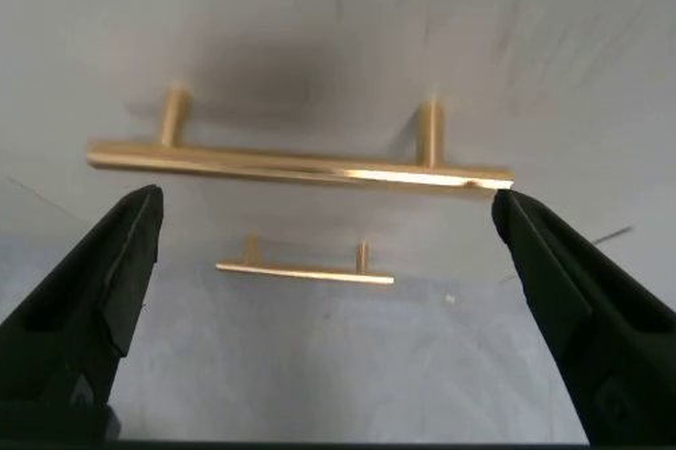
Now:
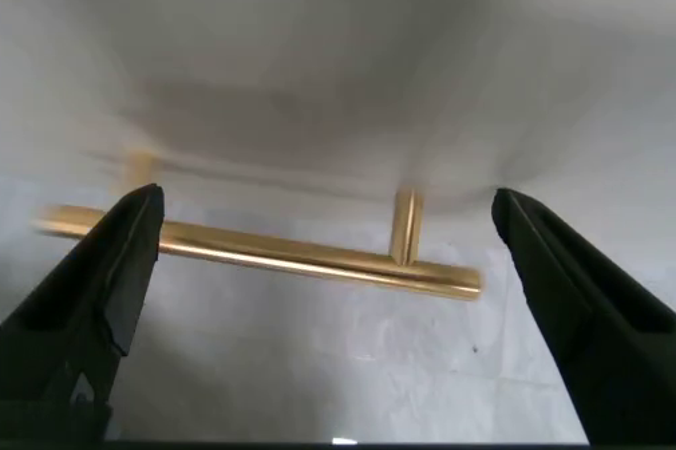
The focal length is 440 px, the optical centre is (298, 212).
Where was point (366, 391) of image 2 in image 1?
out of view
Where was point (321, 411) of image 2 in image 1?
out of view
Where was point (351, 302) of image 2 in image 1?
[384, 419]
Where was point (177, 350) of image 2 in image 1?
out of view
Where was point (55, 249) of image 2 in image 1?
hidden
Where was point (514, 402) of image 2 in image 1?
out of view
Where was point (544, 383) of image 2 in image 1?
out of view
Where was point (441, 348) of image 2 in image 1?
out of view
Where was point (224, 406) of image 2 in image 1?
out of view
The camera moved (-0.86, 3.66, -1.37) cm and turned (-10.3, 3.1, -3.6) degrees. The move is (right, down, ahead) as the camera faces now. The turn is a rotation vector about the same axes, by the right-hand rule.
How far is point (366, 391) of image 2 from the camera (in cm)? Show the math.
Match in image 1: out of view, so can't triangulate
Depth: about 54.7 cm
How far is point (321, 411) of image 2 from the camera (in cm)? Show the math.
Match in image 1: out of view, so can't triangulate
Depth: about 53.9 cm
